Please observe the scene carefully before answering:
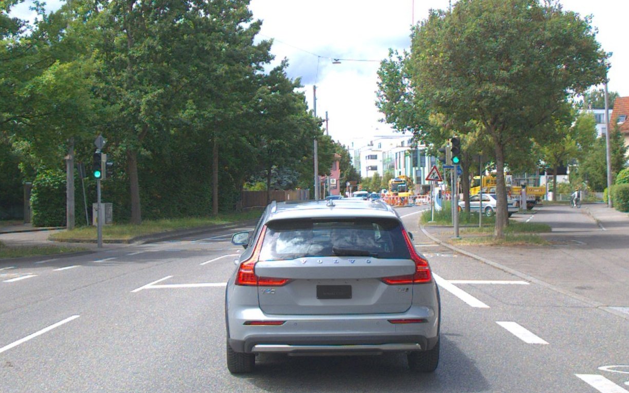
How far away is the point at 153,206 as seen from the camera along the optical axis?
5012 cm

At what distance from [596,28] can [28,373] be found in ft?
63.1

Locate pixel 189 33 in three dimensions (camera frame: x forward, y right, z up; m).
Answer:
(34.15, -5.14, 6.41)

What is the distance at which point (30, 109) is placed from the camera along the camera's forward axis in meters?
25.2

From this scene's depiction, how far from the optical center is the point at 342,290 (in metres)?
6.47

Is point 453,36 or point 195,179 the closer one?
point 453,36

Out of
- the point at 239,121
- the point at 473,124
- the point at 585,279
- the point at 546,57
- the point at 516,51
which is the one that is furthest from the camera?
the point at 239,121

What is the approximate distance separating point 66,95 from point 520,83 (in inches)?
512

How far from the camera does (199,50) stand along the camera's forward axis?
34168 millimetres

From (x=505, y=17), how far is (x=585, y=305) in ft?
39.8

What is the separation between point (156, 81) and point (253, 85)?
41.4ft

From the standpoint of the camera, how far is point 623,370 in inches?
301

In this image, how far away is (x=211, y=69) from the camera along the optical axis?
33.9 m

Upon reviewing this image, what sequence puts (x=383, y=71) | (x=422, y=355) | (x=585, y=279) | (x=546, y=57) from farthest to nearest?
(x=383, y=71) > (x=546, y=57) > (x=585, y=279) > (x=422, y=355)

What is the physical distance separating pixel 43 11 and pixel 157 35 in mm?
9874

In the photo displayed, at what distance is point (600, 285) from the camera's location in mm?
14091

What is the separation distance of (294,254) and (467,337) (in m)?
2.97

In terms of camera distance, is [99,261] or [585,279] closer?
[585,279]

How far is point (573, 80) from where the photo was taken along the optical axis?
22623 mm

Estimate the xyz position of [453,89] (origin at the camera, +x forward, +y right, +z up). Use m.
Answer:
(23.27, 3.85, 2.82)

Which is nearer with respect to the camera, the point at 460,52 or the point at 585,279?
the point at 585,279

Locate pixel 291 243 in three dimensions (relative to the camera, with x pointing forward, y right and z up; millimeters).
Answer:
(6684, -185, -361)

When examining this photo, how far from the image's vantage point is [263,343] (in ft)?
21.1
